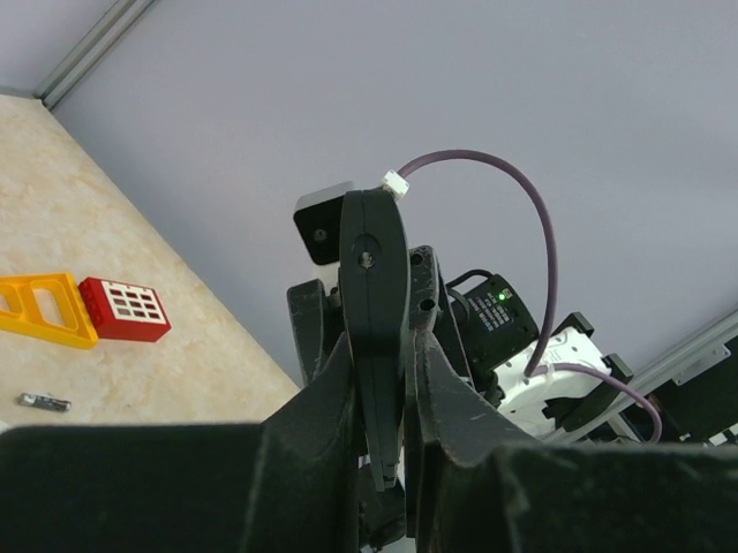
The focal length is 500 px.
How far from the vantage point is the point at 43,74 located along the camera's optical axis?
0.814 m

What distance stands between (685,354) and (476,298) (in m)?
0.680

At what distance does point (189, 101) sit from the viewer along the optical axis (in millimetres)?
837

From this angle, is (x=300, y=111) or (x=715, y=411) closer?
(x=300, y=111)

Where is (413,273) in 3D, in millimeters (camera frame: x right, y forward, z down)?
(24, 269, -2)

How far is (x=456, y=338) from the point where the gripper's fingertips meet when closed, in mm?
174

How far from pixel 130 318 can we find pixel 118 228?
21.6 centimetres

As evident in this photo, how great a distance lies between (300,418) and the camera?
0.086 metres

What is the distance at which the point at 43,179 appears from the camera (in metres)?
0.684

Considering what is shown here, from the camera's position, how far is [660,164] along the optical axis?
78.1 centimetres

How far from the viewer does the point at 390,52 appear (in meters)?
0.787

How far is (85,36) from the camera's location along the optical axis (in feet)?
2.658

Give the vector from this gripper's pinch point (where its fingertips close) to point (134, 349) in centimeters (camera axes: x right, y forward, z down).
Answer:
(-28.9, 46.2, 6.9)

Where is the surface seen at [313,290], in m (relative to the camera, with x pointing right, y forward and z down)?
(-0.032, 0.288, 0.008)

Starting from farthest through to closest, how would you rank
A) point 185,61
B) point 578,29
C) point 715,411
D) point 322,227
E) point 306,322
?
point 715,411
point 185,61
point 578,29
point 322,227
point 306,322

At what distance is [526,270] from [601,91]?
1.008 feet

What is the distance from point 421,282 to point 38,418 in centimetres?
39.7

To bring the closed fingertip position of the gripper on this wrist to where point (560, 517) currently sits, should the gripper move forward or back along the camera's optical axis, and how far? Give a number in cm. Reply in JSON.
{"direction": "back", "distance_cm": 11.6}

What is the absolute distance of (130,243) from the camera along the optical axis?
0.751m

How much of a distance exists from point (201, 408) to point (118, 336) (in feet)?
0.438

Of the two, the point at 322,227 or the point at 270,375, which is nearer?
the point at 322,227

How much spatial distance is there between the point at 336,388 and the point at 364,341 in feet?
0.037

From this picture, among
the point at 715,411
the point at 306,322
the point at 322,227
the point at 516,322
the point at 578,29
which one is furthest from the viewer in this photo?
the point at 715,411

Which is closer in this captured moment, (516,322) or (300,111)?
(516,322)

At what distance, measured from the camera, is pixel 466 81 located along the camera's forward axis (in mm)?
785

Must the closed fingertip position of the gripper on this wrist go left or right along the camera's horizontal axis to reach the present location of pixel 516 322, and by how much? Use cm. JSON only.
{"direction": "right", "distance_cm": 9.6}

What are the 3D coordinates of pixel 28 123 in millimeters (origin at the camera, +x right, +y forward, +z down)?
(-496, 741, -223)
